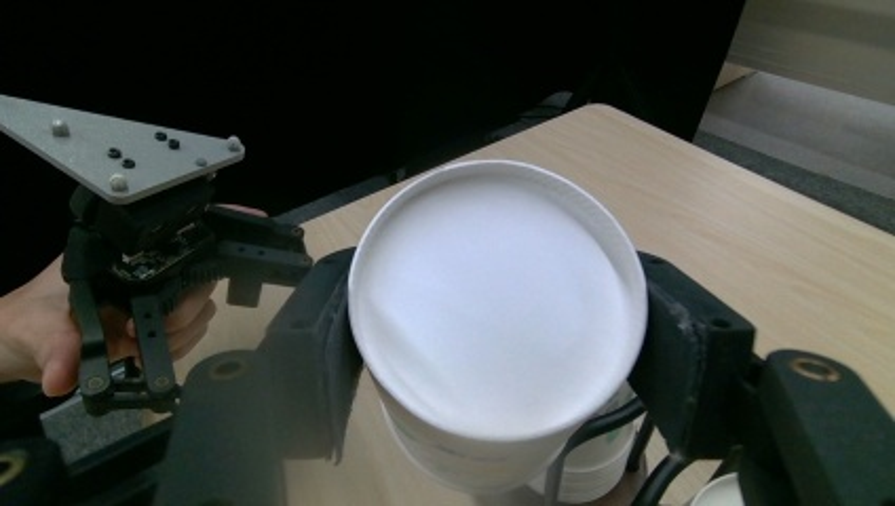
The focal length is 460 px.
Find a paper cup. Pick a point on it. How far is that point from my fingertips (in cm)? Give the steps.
Where the fingertips would meet: at (482, 287), depth ~ 11.2 cm
Paper cup: at (499, 283), depth ~ 8.6 cm
Forward = object depth - fingertip depth = 8.6 - 11.2 = -2.6 cm
Right of the fingertips ~ 0.1 cm
Down from the fingertips ~ -0.3 cm
Straight-line distance = sqrt(forward**2 + right**2 + down**2) = sqrt((-2.6)**2 + 0.1**2 + (-0.3)**2) = 2.6 cm
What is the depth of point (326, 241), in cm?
48.1
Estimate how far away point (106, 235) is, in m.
0.20
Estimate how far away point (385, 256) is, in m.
0.09
